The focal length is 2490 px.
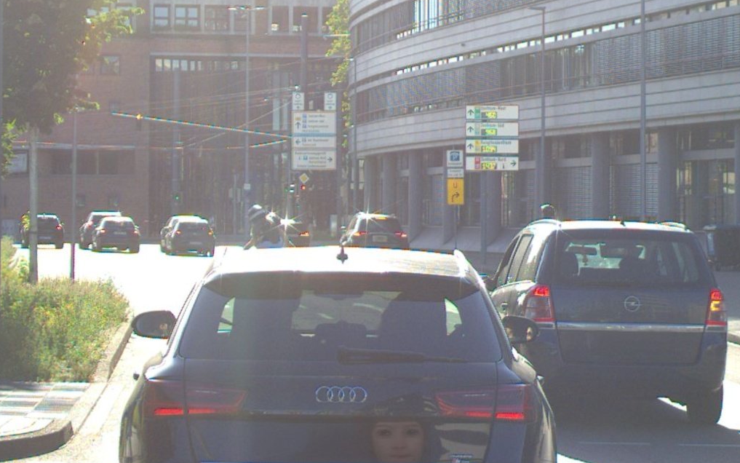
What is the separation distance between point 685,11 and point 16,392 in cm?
5477

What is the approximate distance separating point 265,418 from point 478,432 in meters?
0.81

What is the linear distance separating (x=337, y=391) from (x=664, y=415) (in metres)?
9.99

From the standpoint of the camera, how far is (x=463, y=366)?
958 centimetres

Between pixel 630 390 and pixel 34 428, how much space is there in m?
4.78

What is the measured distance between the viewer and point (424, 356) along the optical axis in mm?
9380

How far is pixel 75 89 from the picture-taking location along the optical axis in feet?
114

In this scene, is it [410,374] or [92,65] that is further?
[92,65]

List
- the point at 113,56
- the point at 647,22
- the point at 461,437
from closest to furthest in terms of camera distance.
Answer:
the point at 461,437, the point at 113,56, the point at 647,22

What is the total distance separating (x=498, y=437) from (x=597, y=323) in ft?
31.2

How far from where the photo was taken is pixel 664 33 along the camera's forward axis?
64424 mm

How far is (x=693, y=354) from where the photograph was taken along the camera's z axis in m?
19.0

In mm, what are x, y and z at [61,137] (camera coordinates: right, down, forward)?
(-4299, -1295, 34964)

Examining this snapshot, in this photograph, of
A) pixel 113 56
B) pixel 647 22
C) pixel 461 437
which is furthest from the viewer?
pixel 647 22

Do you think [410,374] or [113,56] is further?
[113,56]

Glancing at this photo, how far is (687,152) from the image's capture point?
254ft

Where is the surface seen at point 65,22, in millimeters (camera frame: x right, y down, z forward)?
(-4168, -2837, 34342)

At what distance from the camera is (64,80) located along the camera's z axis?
34563 mm

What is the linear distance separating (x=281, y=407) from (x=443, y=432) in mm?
619

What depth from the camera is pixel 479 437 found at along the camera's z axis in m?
9.48

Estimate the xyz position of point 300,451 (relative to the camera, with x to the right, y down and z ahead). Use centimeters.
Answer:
(-26, 82, 939)

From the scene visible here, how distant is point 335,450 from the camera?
939 cm
